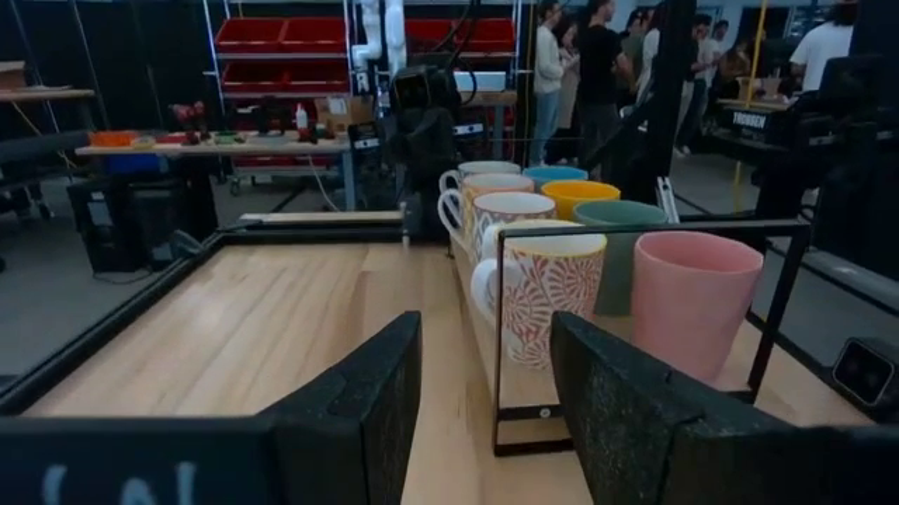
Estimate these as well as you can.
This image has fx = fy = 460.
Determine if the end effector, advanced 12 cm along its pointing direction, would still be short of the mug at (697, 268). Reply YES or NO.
YES
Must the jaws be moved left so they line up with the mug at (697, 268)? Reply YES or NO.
NO
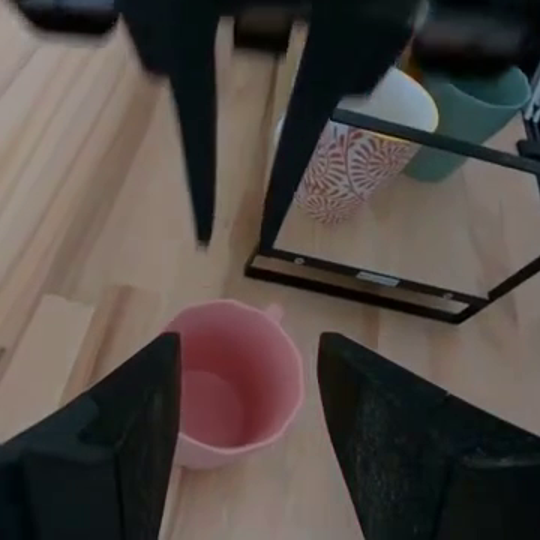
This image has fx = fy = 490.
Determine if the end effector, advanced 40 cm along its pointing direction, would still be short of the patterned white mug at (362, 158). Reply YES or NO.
NO
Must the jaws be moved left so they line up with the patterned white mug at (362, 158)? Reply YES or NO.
NO
